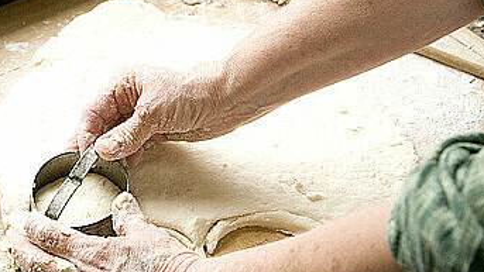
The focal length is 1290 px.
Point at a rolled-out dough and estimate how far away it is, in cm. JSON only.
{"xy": [198, 175], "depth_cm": 109.3}
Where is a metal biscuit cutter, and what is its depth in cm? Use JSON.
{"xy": [74, 181], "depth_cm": 103.8}
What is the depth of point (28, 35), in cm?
124.2
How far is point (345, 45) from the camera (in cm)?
103.0
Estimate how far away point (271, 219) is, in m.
1.065
